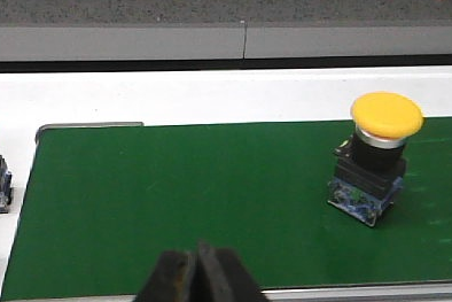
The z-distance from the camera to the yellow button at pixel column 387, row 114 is 30.8cm.
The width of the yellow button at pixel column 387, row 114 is 3.7cm.
